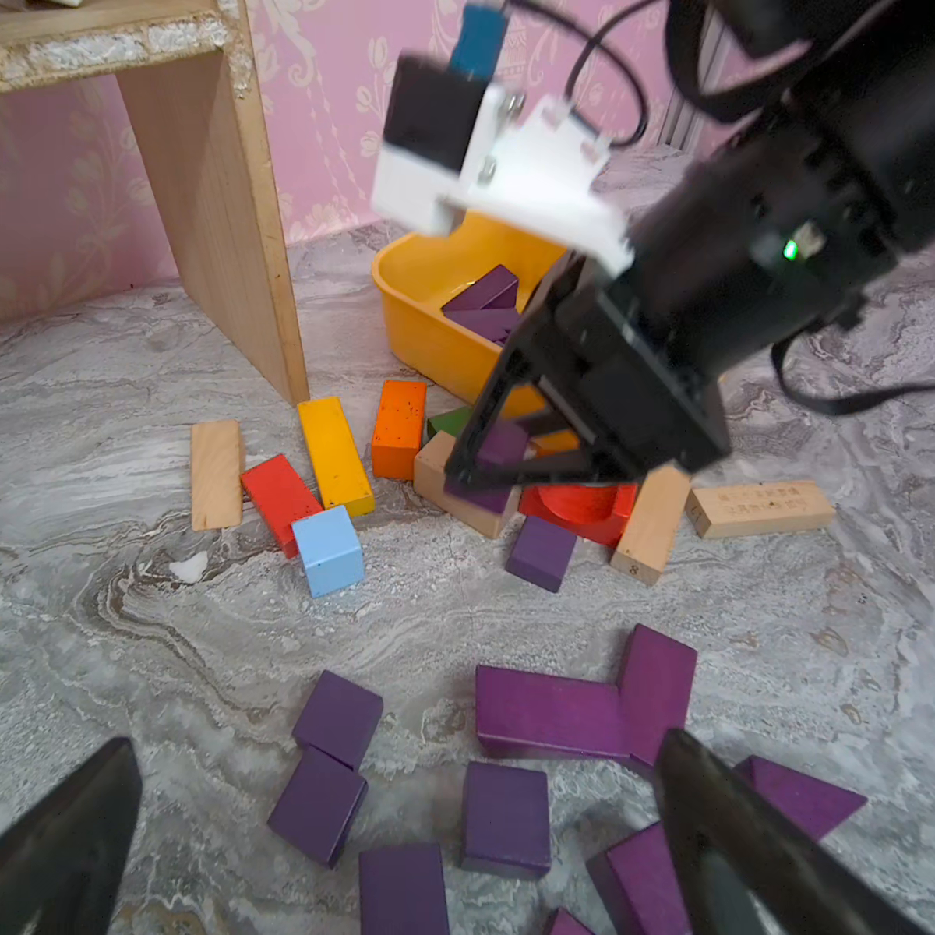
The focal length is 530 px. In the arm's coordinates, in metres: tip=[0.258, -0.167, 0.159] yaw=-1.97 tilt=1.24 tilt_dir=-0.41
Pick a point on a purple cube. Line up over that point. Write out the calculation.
Purple cube: pixel (506, 796)
Spot straight below the gripper: (397, 876)
Gap right in the image ≈ 0.041 m
Gap up in the image ≈ 0.023 m
Image right, in the arm's axes = (cos(yaw), sin(yaw)) = (cos(-1.97), sin(-1.97)) = (-0.389, -0.921)
Image up, in the arm's axes = (-sin(yaw), cos(yaw)) = (0.921, -0.389)
Move = gap right × image right + gap up × image up = 0.041 × (-0.389, -0.921) + 0.023 × (0.921, -0.389) = (0.005, -0.047) m
Goal = tip + move = (0.258, -0.167) + (0.005, -0.047) = (0.263, -0.214) m
Length of the move = √(0.005² + (-0.047)²) = 0.047 m
Lined up before the move (within 0.02 m)? 0.047 ≥ 0.02, so no
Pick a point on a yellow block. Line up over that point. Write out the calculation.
Yellow block: pixel (345, 488)
Spot straight below the gripper: (397, 876)
Gap right in the image ≈ -0.030 m
Gap up in the image ≈ 0.177 m
Image right, in the arm's axes = (cos(yaw), sin(yaw)) = (cos(-1.97), sin(-1.97)) = (-0.389, -0.921)
Image up, in the arm's axes = (-sin(yaw), cos(yaw)) = (0.921, -0.389)
Move = gap right × image right + gap up × image up = -0.030 × (-0.389, -0.921) + 0.177 × (0.921, -0.389) = (0.175, -0.041) m
Goal = tip + move = (0.258, -0.167) + (0.175, -0.041) = (0.433, -0.208) m
Length of the move = √(0.175² + (-0.041)²) = 0.180 m
Lined up before the move (within 0.02 m)? 0.180 ≥ 0.02, so no
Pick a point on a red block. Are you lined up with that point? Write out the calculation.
Red block: pixel (273, 481)
Spot straight below the gripper: (397, 876)
Gap right in the image ≈ -0.075 m
Gap up in the image ≈ 0.183 m
Image right, in the arm's axes = (cos(yaw), sin(yaw)) = (cos(-1.97), sin(-1.97)) = (-0.389, -0.921)
Image up, in the arm's axes = (-sin(yaw), cos(yaw)) = (0.921, -0.389)
Move = gap right × image right + gap up × image up = -0.075 × (-0.389, -0.921) + 0.183 × (0.921, -0.389) = (0.198, -0.002) m
Goal = tip + move = (0.258, -0.167) + (0.198, -0.002) = (0.456, -0.169) m
Length of the move = √(0.198² + (-0.002)²) = 0.198 m
Lined up (within 0.02 m)? 0.198 ≥ 0.02, so no
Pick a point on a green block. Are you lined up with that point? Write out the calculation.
Green block: pixel (439, 423)
Spot straight below the gripper: (397, 876)
Gap right in the image ≈ 0.029 m
Gap up in the image ≈ 0.230 m
Image right, in the arm's axes = (cos(yaw), sin(yaw)) = (cos(-1.97), sin(-1.97)) = (-0.389, -0.921)
Image up, in the arm's axes = (-sin(yaw), cos(yaw)) = (0.921, -0.389)
Move = gap right × image right + gap up × image up = 0.029 × (-0.389, -0.921) + 0.230 × (0.921, -0.389) = (0.201, -0.116) m
Goal = tip + move = (0.258, -0.167) + (0.201, -0.116) = (0.459, -0.283) m
Length of the move = √(0.201² + (-0.116)²) = 0.232 m
Lined up (within 0.02 m)? 0.232 ≥ 0.02, so no
